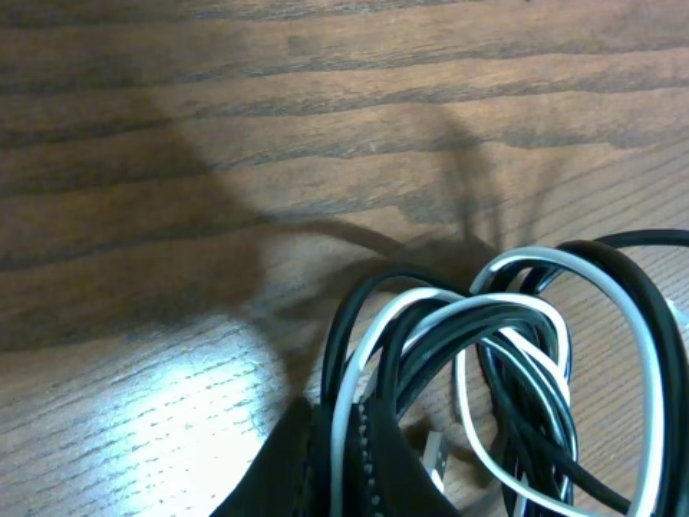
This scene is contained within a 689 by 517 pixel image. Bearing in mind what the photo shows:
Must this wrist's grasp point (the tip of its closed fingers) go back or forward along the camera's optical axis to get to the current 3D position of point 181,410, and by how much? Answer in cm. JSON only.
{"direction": "forward", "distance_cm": 2.0}

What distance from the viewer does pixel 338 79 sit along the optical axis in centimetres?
12.2

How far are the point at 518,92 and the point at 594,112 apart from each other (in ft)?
0.122

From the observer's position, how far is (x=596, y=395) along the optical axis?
0.190 meters

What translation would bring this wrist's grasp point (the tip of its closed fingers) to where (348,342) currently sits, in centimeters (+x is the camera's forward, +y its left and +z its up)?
(2.6, -0.3, 1.2)

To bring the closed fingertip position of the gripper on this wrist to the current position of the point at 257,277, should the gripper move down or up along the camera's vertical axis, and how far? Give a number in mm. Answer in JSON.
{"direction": "up", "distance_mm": 29}

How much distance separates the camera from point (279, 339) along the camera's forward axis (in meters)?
0.125

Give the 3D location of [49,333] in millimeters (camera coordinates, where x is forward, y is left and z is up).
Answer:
(101, 65, -17)

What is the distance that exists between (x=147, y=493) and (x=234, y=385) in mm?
33

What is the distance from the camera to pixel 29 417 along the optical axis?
101mm

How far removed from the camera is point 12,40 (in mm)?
91

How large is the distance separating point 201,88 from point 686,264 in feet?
0.699

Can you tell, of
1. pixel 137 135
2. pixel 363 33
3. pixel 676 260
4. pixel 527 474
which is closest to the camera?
pixel 137 135

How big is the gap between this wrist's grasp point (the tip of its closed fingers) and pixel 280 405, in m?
0.036

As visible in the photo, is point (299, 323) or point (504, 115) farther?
point (504, 115)

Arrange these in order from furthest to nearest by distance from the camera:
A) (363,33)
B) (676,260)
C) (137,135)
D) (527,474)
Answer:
1. (676,260)
2. (527,474)
3. (363,33)
4. (137,135)

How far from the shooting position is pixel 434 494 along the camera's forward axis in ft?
0.197

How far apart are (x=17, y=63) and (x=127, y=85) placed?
20 mm

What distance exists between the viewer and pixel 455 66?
13.8 centimetres

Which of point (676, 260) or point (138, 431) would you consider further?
point (676, 260)

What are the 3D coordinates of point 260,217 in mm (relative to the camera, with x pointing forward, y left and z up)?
(118, 21, 10)

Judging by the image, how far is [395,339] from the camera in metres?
0.117

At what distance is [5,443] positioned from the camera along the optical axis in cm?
10.0

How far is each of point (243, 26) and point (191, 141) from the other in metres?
0.030

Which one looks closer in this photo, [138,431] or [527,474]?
[138,431]

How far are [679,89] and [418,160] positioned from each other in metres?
0.128

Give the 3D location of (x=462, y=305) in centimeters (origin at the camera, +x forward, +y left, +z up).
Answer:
(12.7, -3.2, -1.3)
